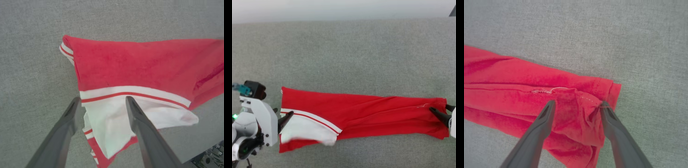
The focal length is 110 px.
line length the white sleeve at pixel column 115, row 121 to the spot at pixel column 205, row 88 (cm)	18.9
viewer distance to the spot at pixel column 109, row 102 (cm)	16.0
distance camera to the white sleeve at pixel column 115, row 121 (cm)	15.2
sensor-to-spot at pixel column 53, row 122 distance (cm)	15.7
